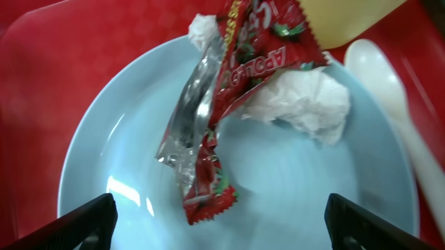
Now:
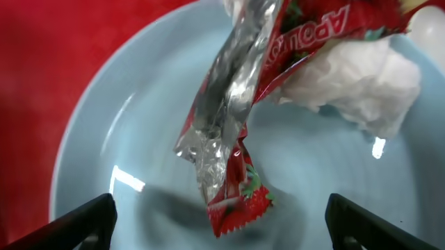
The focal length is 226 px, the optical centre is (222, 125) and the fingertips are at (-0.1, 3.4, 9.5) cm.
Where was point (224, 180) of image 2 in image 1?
[194, 180]
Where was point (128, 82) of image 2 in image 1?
[120, 104]
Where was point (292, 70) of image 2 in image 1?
[251, 92]
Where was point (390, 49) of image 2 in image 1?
[324, 76]
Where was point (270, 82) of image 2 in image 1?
[233, 102]
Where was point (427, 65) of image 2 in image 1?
[357, 86]
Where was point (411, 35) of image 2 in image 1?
[348, 62]
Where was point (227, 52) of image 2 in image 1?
[197, 80]
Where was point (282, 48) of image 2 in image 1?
[241, 75]
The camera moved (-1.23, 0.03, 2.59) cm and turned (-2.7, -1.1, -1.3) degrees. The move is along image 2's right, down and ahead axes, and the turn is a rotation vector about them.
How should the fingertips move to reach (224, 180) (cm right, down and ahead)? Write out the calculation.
Same point in image 1: (194, 180)
Lens distortion: small
With the camera's turn undone = (194, 180) rotated by (2.7, 1.1, 1.3) degrees = (198, 168)
Parallax in x = 198 - 224 = -26 px
Pixels from centre = 198 - 222 = -24 px
Depth = (focal length × move right - pixels from centre × move ahead) / parallax = (226 × (-1.23) - (-24) × 2.59) / (-26) = (-277.98 - (-62.16)) / (-26) = -215.82 / (-26) = 8.3 cm
Right of the camera = (x - centre x) × depth / focal length = (224 - 222) × 8.3 / 226 = 0.1 cm
Down from the camera = (y - centre y) × depth / focal length = (180 - 125) × 8.3 / 226 = 2.0 cm
From the fingertips = (right, down, depth) - fingertips = (0.1, 2.0, 8.3) - (-0.1, 3.4, 9.5) = (0.2, -1.4, -1.2) cm
Between the fingers? maybe
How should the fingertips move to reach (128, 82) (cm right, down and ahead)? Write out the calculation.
Same point in image 1: (120, 104)
Lens distortion: small
With the camera's turn undone = (120, 104) rotated by (2.7, 1.1, 1.3) degrees = (125, 91)
Parallax in y = 91 - 82 = 9 px, too small to triangulate
Depth ≈ 11.4 cm
Right of the camera = (x - centre x) × depth / focal length = (128 - 222) × 11.4 / 226 = -4.7 cm
Down from the camera = (y - centre y) × depth / focal length = (82 - 125) × 11.4 / 226 = -2.2 cm
From the fingertips = (right, down, depth) - fingertips = (-4.7, -2.2, 11.4) - (-0.1, 3.4, 9.5) = (-4.6, -5.6, 1.9) cm
Between the fingers? no
